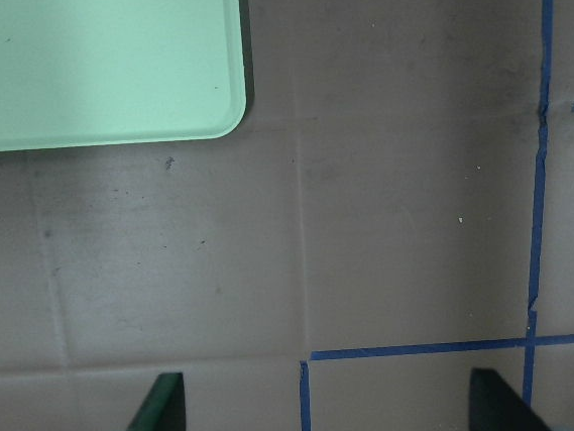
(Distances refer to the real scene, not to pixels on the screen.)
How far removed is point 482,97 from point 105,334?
1.416 feet

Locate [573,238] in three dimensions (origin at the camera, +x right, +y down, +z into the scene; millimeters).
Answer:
(285, 23, 464)

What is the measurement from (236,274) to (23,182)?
217mm

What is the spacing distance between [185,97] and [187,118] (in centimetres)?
1.9

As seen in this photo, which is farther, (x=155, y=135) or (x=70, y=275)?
(x=70, y=275)

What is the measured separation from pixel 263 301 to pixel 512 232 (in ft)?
0.838

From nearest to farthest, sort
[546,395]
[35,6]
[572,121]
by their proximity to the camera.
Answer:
1. [35,6]
2. [572,121]
3. [546,395]

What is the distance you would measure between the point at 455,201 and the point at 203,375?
1.014ft

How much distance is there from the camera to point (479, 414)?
13.8 cm

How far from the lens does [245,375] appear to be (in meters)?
0.486

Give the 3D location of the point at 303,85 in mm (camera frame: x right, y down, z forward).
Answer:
(15, -118, 425)

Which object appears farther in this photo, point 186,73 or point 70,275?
point 70,275

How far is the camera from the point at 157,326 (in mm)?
472

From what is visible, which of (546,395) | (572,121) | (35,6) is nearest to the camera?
(35,6)

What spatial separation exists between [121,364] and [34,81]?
28.5 centimetres

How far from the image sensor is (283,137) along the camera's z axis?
0.435 m

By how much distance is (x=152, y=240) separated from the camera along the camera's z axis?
45.3cm

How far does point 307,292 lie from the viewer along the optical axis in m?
0.468

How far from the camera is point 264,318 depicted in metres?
0.473

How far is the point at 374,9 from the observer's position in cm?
41.3

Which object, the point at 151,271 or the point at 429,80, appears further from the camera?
the point at 151,271

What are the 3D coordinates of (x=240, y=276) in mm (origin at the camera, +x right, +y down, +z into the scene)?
(-46, 60, 463)

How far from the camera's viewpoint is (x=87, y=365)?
1.572ft
